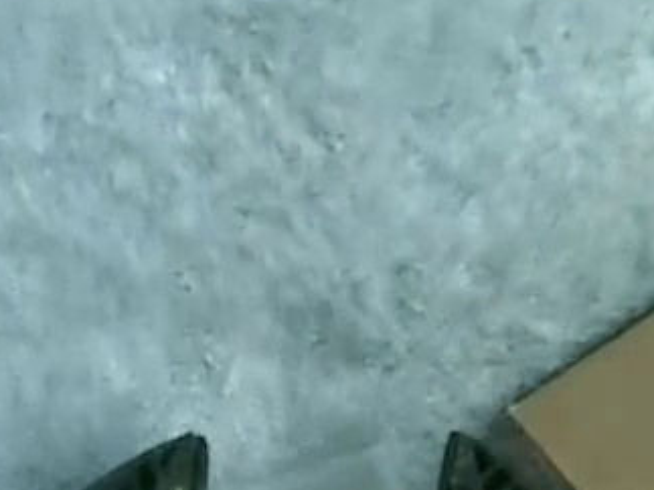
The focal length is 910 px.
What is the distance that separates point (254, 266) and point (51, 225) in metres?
0.03

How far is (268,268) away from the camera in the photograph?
0.13m

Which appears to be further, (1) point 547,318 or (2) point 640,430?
(1) point 547,318

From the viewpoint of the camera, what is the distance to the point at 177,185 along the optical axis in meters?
0.13

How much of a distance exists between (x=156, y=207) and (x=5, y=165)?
0.02m

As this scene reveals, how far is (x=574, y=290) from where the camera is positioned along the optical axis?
0.14 meters

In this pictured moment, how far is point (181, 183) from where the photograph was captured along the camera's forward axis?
0.421 feet

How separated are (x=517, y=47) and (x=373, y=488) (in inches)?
2.69

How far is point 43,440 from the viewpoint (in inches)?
5.29

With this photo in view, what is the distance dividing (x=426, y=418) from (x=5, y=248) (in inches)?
2.63

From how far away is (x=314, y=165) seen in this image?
0.13 metres

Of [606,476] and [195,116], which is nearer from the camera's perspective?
[606,476]

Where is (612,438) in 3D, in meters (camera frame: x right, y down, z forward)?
(0.035, 0.024, 0.113)

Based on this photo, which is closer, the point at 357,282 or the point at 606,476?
the point at 606,476

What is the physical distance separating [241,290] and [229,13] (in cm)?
3.9

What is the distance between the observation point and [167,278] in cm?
13.1

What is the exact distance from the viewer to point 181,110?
4.98 inches

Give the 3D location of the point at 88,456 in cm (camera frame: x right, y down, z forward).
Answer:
(-3.6, 3.2, 13.5)

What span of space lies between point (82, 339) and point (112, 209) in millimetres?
20

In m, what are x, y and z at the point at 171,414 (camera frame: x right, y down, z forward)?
(-0.023, 0.025, 0.135)

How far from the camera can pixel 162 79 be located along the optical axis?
0.13 metres
